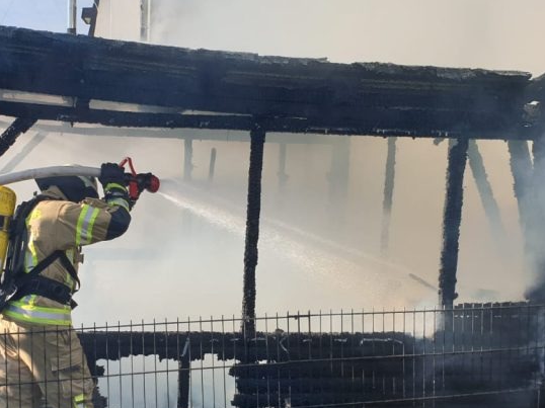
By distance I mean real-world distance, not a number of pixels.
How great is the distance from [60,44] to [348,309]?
6.38 m

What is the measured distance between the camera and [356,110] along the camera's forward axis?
274 inches

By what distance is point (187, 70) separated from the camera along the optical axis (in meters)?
5.97

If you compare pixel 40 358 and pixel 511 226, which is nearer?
pixel 40 358

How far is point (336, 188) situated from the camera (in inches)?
690

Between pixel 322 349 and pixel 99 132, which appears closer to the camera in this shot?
pixel 322 349

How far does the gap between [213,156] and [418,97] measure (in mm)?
10251

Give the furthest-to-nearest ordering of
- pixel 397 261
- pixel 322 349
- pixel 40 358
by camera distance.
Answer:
pixel 397 261, pixel 322 349, pixel 40 358

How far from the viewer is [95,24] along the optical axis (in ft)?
78.2

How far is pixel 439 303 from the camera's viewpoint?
24.9ft

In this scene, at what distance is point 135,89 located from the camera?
6083 mm

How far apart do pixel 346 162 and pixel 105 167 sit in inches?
508

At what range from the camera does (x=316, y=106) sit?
22.2 ft

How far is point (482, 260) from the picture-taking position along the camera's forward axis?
1522 centimetres

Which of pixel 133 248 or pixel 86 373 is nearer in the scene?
pixel 86 373

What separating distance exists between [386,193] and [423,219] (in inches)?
147

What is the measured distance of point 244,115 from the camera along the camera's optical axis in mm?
6755

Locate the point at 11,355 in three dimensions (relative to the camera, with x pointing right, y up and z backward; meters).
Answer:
(-1.89, -1.10, -5.03)

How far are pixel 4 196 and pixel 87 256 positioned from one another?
10.3 m

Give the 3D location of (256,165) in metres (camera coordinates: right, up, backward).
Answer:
(-0.15, 0.33, -6.48)

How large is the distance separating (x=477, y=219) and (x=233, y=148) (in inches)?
259

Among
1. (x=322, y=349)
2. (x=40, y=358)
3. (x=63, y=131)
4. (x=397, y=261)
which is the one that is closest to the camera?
(x=40, y=358)

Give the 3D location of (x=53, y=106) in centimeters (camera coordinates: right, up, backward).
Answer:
(-177, 79, -578)
